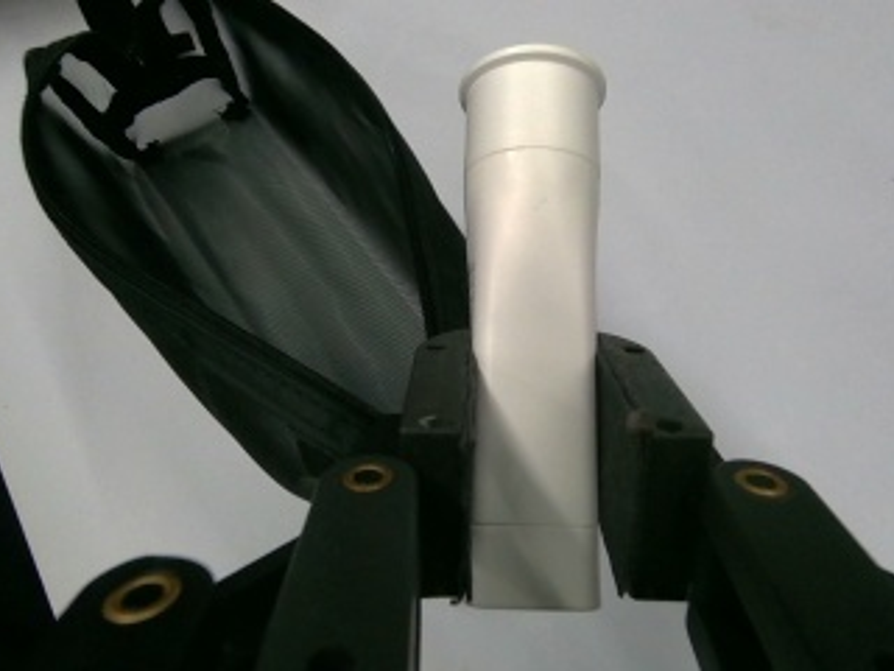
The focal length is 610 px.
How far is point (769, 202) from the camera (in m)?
0.239
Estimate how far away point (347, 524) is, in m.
0.063
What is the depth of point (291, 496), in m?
0.196
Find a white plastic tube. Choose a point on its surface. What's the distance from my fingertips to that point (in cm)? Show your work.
Where the fingertips would meet: pixel (516, 370), depth ≈ 11.2 cm
White plastic tube: pixel (532, 90), depth ≈ 11.4 cm
Ahead = object depth - fingertip depth = 11.4 - 11.2 = 0.2 cm
Right of the fingertips ≈ 0.3 cm
Down from the fingertips ≈ -5.3 cm
Straight-line distance = √(ahead² + right² + down²) = √(0.2² + 0.3² + (-5.3)²) = 5.3 cm
